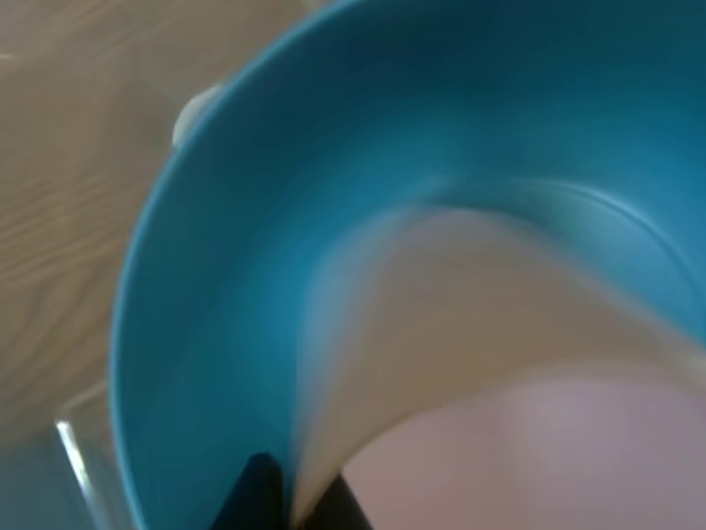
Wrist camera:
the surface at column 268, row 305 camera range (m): 0.16
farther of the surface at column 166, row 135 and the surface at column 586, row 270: surface at column 166, row 135
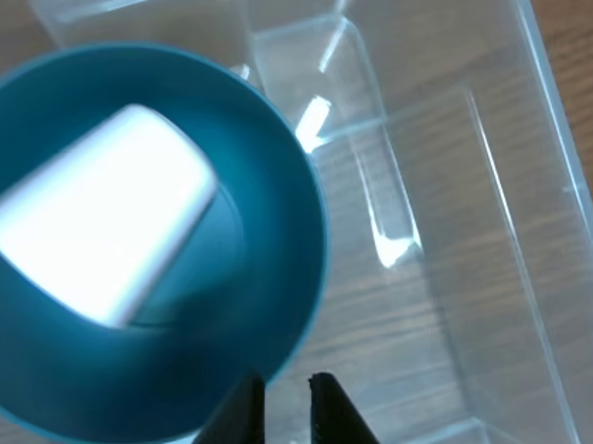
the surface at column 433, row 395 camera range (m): 0.30
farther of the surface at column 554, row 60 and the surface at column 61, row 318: surface at column 554, row 60
